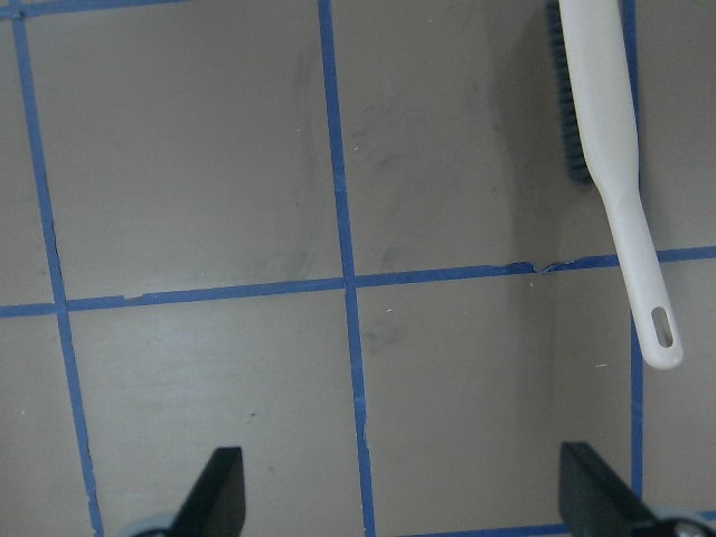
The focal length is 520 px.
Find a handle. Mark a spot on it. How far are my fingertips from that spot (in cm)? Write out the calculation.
Where the fingertips would meet: pixel (399, 459), depth ~ 16.0 cm
Handle: pixel (660, 340), depth ~ 35.0 cm
Forward = object depth - fingertip depth = 35.0 - 16.0 = 19.0 cm
Right of the fingertips ~ 19.0 cm
Down from the fingertips ~ -0.9 cm
Straight-line distance = sqrt(forward**2 + right**2 + down**2) = sqrt(19.0**2 + 19.0**2 + (-0.9)**2) = 26.9 cm
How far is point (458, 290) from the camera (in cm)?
43.4
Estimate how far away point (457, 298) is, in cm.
43.5
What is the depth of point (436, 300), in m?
0.436
